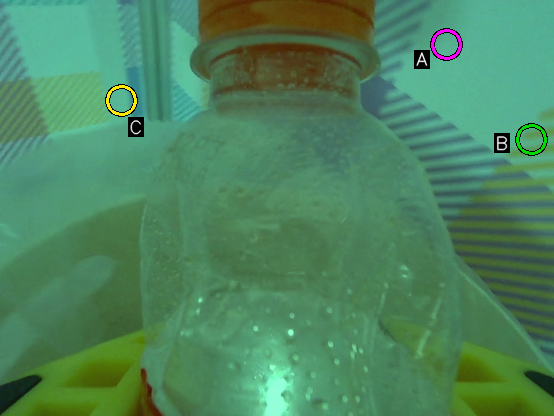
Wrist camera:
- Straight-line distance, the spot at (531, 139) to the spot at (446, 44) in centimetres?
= 7.4
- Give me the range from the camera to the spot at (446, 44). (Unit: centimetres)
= 20.2
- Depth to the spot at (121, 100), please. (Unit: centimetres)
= 54.8
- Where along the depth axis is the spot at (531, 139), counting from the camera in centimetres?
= 18.3
